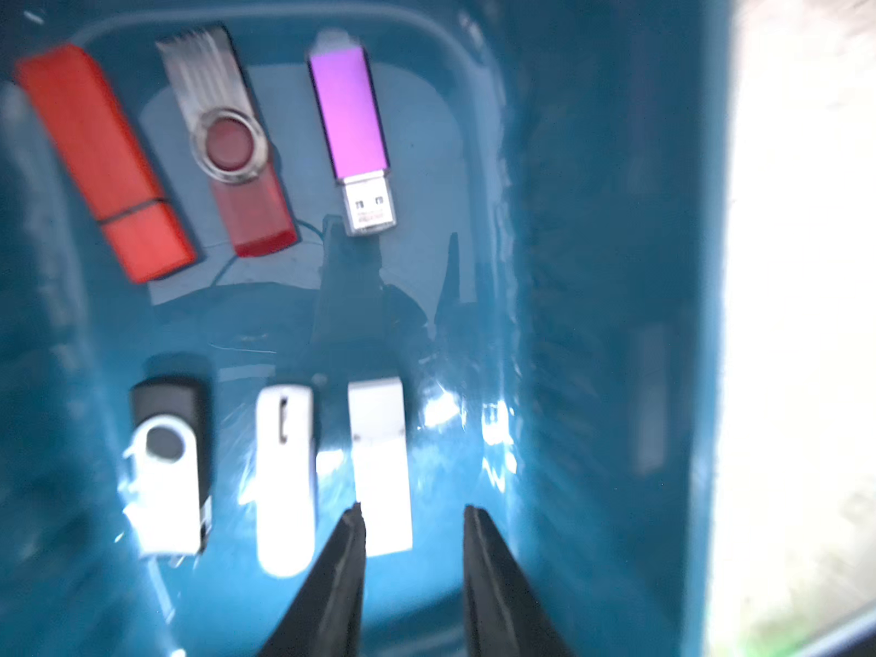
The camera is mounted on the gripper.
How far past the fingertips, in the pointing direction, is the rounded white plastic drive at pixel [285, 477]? 1.9 centimeters
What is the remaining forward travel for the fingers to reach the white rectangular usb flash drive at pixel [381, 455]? 2.7 centimeters
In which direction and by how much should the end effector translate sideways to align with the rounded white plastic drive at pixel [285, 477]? 4.3 centimeters left
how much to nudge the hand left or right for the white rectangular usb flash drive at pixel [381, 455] 1.3 centimeters left
